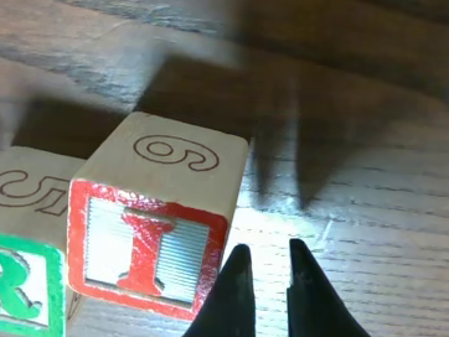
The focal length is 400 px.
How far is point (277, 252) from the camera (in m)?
0.112
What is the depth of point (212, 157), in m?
0.089
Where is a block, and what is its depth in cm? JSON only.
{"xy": [155, 185], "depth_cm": 7.8}
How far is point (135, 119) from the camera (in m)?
0.095
